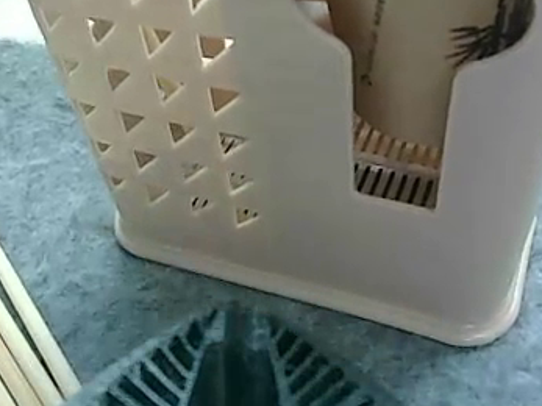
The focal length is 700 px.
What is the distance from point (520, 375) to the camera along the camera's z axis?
209 mm

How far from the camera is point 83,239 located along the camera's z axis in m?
0.260

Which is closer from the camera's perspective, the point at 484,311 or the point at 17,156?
the point at 484,311

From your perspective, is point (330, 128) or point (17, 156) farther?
point (17, 156)

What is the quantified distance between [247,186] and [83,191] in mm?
99

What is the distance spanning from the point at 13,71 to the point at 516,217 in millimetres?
251

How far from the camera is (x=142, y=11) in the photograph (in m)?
0.166

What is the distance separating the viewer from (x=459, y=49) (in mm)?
147

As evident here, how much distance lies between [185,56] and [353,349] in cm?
10.5

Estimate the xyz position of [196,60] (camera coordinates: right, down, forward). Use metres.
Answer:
(-0.018, -0.035, 0.172)

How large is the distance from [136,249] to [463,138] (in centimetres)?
13.3

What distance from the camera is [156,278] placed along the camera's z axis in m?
0.245

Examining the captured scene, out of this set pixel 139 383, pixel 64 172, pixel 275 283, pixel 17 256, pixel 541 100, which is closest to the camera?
pixel 139 383

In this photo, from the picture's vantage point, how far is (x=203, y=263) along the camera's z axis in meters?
0.241

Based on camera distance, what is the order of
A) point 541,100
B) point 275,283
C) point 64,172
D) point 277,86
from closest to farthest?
point 541,100, point 277,86, point 275,283, point 64,172

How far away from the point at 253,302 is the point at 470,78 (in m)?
0.117

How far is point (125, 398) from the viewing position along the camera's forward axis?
3.90 inches

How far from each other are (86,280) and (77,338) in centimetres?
2.3

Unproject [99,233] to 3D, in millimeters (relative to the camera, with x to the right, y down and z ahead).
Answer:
(-63, 11, 261)

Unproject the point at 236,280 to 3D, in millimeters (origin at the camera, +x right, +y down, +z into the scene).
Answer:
(-12, 26, 238)

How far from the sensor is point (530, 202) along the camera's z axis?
0.175 meters

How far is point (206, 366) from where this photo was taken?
11.2cm
